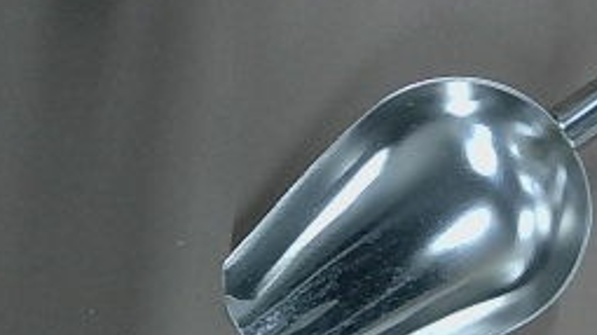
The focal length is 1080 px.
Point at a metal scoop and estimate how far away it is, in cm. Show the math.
Location: (436, 228)
Edge pixels: (443, 78), (587, 245)
Apparent size = √((587 − 443)² + (245 − 78)²) = 221 px
Actual size ≈ 8.0 cm
Distance = focal length × actual size ÷ apparent size = 1080 × 8.0 ÷ 221 = 39.1 cm
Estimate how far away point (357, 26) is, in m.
0.435
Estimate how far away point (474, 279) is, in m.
0.412
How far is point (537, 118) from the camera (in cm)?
39.0
